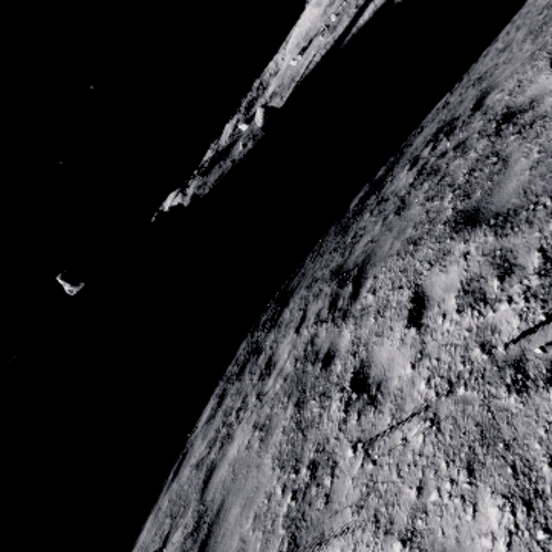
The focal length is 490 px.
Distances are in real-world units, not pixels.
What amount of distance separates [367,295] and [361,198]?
7.27 metres

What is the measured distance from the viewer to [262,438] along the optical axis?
7.26 m

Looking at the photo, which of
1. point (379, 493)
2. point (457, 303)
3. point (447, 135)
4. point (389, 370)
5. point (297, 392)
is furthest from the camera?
point (447, 135)

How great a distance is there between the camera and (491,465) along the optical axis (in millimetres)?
3183

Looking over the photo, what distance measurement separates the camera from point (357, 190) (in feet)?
52.4

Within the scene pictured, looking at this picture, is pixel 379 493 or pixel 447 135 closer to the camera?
pixel 379 493

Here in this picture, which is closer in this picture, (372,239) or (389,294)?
(389,294)

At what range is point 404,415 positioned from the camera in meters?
4.38

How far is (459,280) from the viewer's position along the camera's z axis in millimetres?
4736

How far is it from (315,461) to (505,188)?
345cm

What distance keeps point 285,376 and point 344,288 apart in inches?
65.9

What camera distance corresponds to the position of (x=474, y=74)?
12.9 meters

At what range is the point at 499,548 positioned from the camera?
284 centimetres

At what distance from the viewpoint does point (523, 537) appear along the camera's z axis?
2739 mm

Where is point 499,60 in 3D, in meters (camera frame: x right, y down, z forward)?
(5.06, -4.89, 10.50)

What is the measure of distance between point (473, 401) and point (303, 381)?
12.2 ft

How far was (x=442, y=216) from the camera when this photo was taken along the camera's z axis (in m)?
6.19

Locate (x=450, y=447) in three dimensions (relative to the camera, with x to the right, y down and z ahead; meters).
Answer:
(1.20, 1.13, 3.62)

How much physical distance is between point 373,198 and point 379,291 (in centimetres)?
573

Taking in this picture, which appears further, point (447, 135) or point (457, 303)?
point (447, 135)

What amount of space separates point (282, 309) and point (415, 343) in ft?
22.6

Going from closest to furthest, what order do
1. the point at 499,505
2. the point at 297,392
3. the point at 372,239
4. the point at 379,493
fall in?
the point at 499,505, the point at 379,493, the point at 297,392, the point at 372,239

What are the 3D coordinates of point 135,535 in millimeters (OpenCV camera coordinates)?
(-2658, 4786, 10142)
